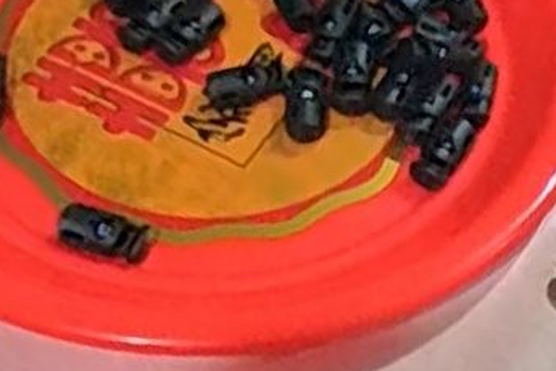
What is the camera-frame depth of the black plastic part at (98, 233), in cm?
34.2
